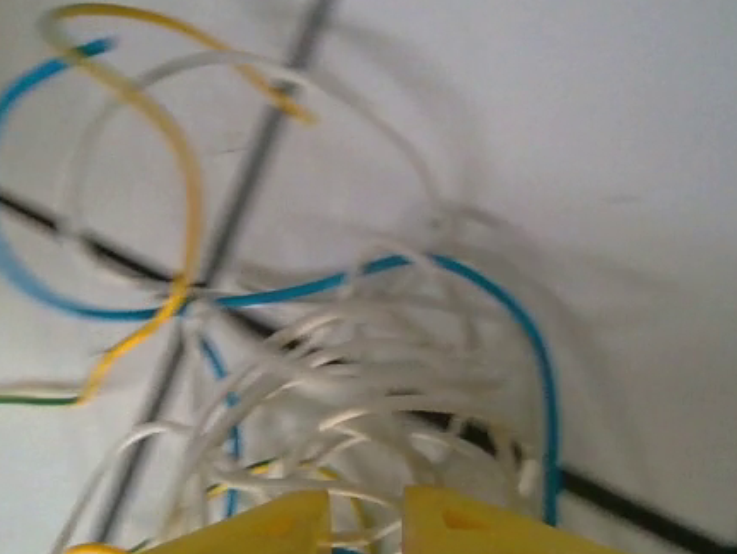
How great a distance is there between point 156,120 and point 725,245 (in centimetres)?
10.9

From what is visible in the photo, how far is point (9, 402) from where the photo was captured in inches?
5.67

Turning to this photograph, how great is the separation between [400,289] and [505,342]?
20mm

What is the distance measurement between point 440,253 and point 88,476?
0.276ft

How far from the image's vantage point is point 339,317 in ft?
0.40

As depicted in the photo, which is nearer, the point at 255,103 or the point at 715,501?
the point at 715,501

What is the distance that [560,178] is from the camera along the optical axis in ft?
0.36

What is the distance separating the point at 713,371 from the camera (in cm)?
9.9

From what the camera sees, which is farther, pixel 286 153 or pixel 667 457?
pixel 286 153

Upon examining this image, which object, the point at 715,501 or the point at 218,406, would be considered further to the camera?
the point at 218,406

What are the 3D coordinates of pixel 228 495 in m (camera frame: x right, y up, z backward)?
(-0.026, -0.040, -0.123)

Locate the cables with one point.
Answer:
(318,354)

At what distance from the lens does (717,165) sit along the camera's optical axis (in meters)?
0.10

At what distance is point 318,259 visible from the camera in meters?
0.12

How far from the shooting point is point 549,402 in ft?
0.35

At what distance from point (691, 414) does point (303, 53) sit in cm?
9.2

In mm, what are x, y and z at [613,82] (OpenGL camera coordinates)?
(39, 31, -109)

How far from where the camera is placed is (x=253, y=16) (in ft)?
0.44
